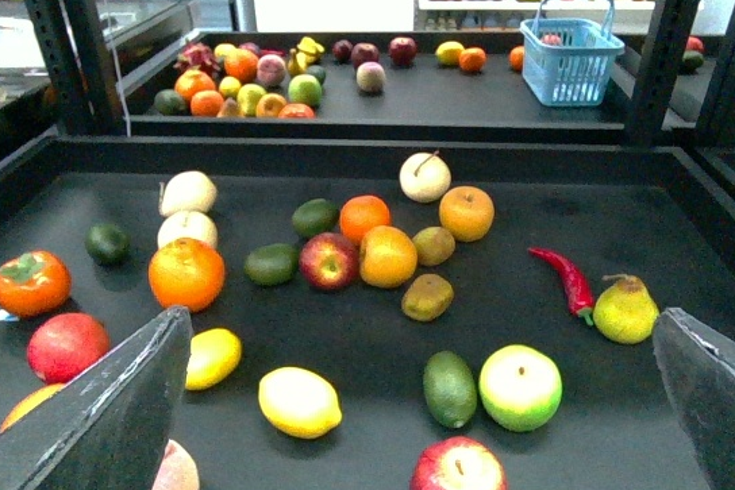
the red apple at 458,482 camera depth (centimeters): 45.3
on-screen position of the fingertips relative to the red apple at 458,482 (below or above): above
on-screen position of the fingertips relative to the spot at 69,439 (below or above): above
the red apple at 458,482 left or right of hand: right
